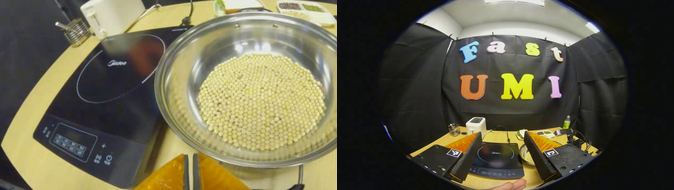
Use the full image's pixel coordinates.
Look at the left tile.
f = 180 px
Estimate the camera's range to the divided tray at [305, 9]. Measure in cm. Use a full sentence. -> From the viewpoint of this photo, the divided tray at [305, 9] is 33.3cm away.
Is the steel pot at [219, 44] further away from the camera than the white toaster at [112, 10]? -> no
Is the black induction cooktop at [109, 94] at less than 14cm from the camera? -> no
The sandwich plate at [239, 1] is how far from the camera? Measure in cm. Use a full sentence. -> The sandwich plate at [239, 1] appears at a camera distance of 41.1cm.
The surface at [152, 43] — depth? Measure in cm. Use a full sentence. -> The depth at the surface at [152, 43] is 34.8cm.
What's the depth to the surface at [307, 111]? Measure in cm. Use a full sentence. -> Measured from the camera, the surface at [307, 111] is 18.5cm away.
